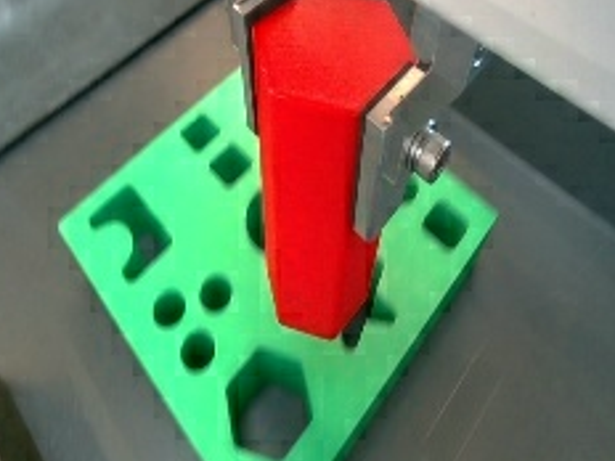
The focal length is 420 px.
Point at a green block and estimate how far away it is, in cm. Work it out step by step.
Position in the image: (170, 242)
Opposite edges: (98, 191), (388, 386)
Apparent size = sqrt((388 - 98)^2 + (386 - 191)^2) = 349 px
Real size: about 24.0 cm
Depth = focal length * real size / apparent size = 420 * 24.0 / 349 = 28.9 cm
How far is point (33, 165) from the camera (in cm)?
40.1
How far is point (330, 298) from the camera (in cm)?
15.7
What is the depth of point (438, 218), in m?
0.317
